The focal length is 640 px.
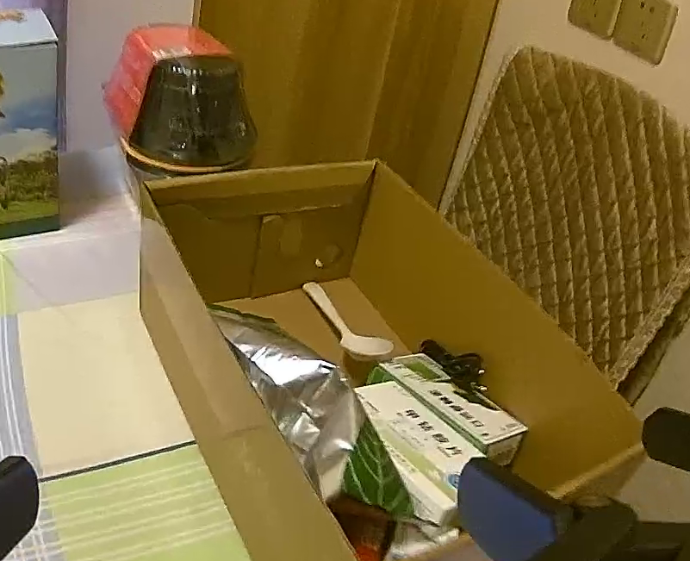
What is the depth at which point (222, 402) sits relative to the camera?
35.9 cm

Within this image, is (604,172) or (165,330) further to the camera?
(604,172)

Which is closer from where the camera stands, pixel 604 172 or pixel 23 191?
pixel 23 191

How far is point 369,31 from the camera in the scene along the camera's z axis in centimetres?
86.2

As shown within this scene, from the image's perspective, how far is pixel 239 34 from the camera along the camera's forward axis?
0.755 metres

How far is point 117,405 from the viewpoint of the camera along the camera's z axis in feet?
1.464

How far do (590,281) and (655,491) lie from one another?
13.53 inches

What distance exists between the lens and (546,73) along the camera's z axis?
857 millimetres

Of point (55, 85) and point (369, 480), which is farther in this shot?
point (55, 85)

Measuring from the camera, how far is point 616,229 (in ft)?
2.600

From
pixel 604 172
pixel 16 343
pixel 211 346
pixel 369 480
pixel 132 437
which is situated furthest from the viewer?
pixel 604 172

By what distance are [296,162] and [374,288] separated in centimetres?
39.5

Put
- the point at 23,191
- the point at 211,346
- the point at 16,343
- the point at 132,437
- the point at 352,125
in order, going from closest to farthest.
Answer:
the point at 211,346 → the point at 132,437 → the point at 16,343 → the point at 23,191 → the point at 352,125

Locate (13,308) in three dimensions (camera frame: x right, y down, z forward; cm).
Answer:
(-28.1, 2.2, 49.6)

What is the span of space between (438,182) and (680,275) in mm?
510

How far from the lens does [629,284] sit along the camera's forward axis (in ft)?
2.553

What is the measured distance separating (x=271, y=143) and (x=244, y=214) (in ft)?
1.319

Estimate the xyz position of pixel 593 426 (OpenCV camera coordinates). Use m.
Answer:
(0.164, 0.092, 0.390)

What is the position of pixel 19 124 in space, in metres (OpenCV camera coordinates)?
(-0.283, -0.142, 0.505)

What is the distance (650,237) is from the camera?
751 millimetres

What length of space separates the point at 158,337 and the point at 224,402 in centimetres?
14.7

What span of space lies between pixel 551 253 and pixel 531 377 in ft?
1.600

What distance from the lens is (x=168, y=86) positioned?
1.783ft
